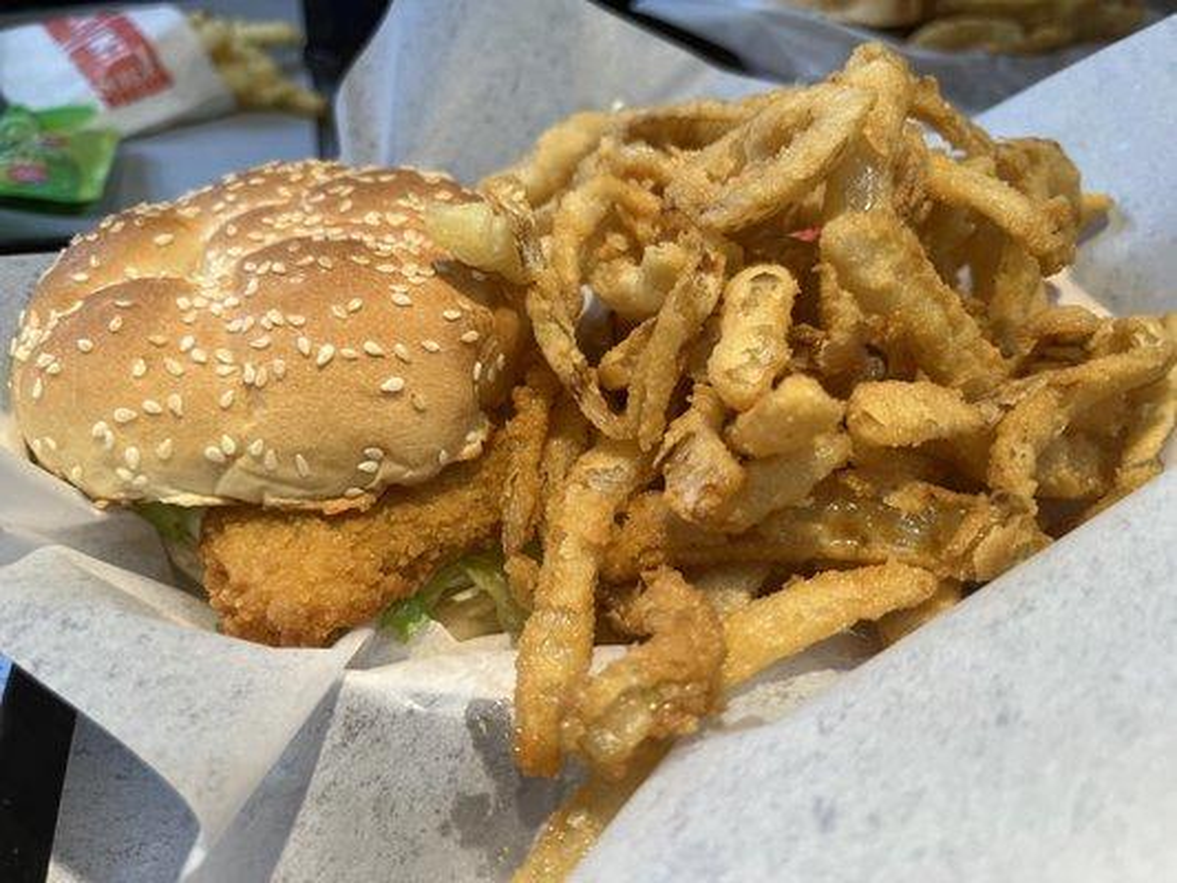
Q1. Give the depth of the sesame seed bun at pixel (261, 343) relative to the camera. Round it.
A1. 41cm.

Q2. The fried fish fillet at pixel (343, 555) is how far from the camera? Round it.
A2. 41cm.

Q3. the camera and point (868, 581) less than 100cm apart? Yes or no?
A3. Yes.

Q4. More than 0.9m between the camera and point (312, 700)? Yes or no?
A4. No.

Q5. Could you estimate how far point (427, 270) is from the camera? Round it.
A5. 43cm.

